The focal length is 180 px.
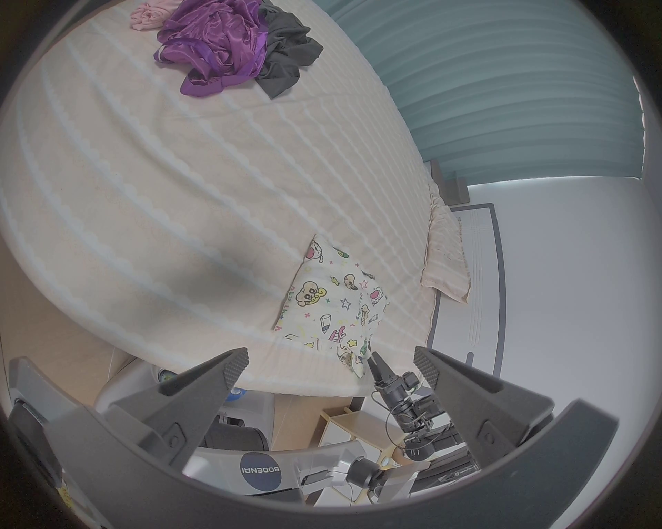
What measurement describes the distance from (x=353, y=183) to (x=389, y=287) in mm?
347

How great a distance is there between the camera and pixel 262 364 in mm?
267

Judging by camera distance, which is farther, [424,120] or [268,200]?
[424,120]

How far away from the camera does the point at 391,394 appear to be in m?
0.354

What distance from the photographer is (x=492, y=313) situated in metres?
0.812

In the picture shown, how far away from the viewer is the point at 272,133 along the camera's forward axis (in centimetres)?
28.6

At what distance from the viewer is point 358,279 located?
1.284ft

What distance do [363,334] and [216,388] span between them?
36.8 cm

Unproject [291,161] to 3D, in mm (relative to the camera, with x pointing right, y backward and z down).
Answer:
(-77, -318, -203)

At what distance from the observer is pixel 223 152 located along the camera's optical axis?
0.740ft

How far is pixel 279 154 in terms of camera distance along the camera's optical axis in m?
0.298

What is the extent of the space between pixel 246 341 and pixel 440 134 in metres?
1.773

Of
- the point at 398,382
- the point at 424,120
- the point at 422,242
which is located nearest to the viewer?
the point at 398,382

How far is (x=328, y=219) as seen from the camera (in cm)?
38.6

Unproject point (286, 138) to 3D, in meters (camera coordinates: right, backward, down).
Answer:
(-0.088, -0.308, -0.253)

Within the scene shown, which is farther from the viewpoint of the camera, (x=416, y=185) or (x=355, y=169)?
(x=416, y=185)

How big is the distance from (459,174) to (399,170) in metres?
1.248

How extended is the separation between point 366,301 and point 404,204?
1.727 ft

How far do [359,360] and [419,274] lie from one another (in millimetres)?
590

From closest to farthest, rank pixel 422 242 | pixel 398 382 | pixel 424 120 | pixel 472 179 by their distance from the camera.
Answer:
pixel 398 382 → pixel 422 242 → pixel 424 120 → pixel 472 179

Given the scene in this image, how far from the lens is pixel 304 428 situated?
803 millimetres

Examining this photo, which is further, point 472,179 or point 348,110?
point 472,179

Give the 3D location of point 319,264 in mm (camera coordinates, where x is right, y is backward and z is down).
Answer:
(-21, -331, 0)
